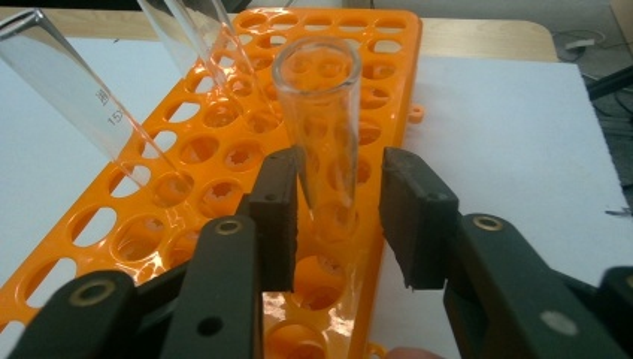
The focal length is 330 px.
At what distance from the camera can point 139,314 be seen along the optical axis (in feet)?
0.205

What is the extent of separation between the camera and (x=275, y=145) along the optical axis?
14.2 cm

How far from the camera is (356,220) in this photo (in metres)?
0.101

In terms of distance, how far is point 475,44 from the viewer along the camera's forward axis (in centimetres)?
29.3

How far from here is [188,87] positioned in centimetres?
17.7

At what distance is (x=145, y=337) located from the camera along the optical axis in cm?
6.2

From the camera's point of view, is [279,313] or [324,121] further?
[279,313]

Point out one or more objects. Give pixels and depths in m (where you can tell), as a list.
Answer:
- orange rack (226, 150): 0.142 m
- clear glass tube (321, 112)

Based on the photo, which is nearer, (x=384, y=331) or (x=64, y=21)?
(x=384, y=331)

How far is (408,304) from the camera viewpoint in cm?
14.4

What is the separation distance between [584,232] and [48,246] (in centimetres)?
23.4

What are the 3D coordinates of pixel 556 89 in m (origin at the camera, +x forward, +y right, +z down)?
(0.219, 0.164, -0.062)

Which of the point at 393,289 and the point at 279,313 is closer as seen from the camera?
the point at 279,313

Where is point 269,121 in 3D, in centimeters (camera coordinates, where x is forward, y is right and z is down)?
(15.2, -2.2, -2.7)

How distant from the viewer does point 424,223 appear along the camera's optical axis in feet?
0.246

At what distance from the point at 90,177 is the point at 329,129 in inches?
8.08

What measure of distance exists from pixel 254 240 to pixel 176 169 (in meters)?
0.085

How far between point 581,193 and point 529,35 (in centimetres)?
19.7
